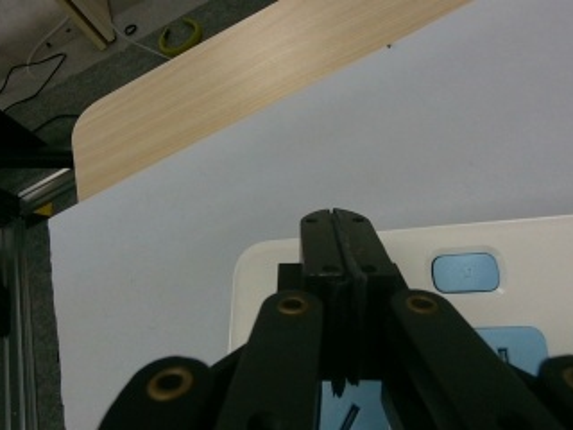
Which is the more distant of the spot at column 88, row 341 and the spot at column 40, row 239?
(1) the spot at column 88, row 341 (2) the spot at column 40, row 239

(2)

Which is the more distant of the spot at column 457, row 335 and the spot at column 136, row 31?
(1) the spot at column 136, row 31 (2) the spot at column 457, row 335

(1)

Which is the more distant of the spot at column 178, row 120 and the spot at column 489, row 126?
(1) the spot at column 178, row 120 (2) the spot at column 489, row 126

(1)

Estimate the camera's range to the spot at column 97, row 190.
(1) 24 centimeters (2) 11 centimeters

(1)

Determine the distance from the spot at column 457, row 335 to the spot at column 97, row 190.
(1) 11 centimeters (2) 23 centimeters

(2)

